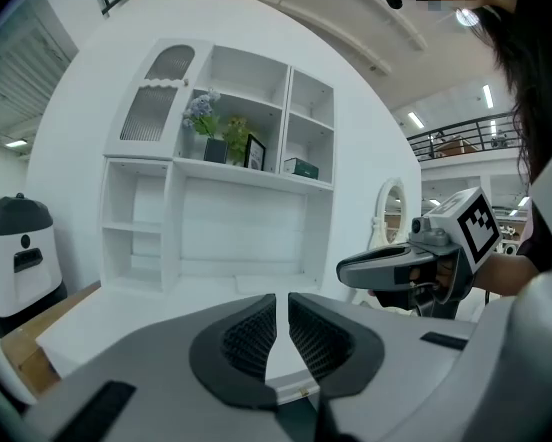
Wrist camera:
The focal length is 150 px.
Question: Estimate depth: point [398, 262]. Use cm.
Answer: 12.9 centimetres

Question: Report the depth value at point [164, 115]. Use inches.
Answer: 16.5 inches

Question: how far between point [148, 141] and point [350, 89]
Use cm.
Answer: 160.0 centimetres

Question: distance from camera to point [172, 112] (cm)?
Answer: 41.6 centimetres

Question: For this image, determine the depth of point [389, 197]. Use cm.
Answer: 127.5 centimetres

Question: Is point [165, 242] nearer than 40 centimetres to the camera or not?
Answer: no

